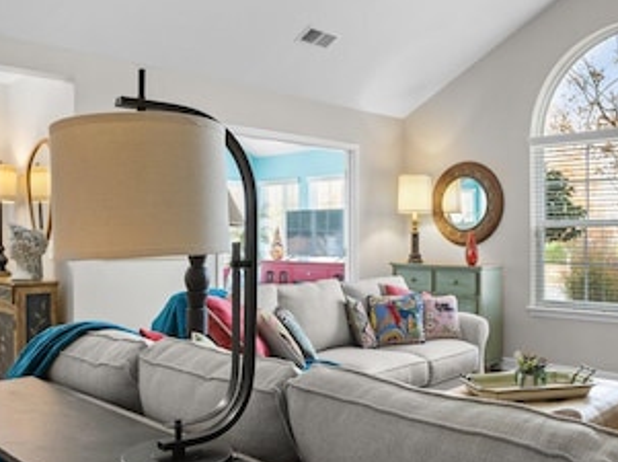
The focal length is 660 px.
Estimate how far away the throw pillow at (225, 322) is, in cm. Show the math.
Endpoints: (206, 296), (268, 356)
Actual size ≈ 41.2 cm
Size in the image = √((268 − 206)² + (356 − 296)²) = 86 px
Depth = focal length × actual size / size in the image = 660 × 41.2 / 86 = 316.2 cm
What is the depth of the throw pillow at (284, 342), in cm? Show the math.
Endpoints: (260, 311), (299, 367)
Actual size ≈ 34.3 cm
Size in the image = √((299 − 260)² + (367 − 311)²) = 68 px
Depth = focal length × actual size / size in the image = 660 × 34.3 / 68 = 332.9 cm
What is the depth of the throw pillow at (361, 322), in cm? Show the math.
Endpoints: (349, 296), (368, 349)
Actual size ≈ 35.7 cm
Size in the image = √((368 − 349)² + (349 − 296)²) = 56 px
Depth = focal length × actual size / size in the image = 660 × 35.7 / 56 = 420.8 cm
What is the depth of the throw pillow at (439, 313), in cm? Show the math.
Endpoints: (441, 295), (441, 338)
Actual size ≈ 29.1 cm
Size in the image = 338 − 295 = 43 px
Depth = focal length × actual size / size in the image = 660 × 29.1 / 43 = 446.7 cm
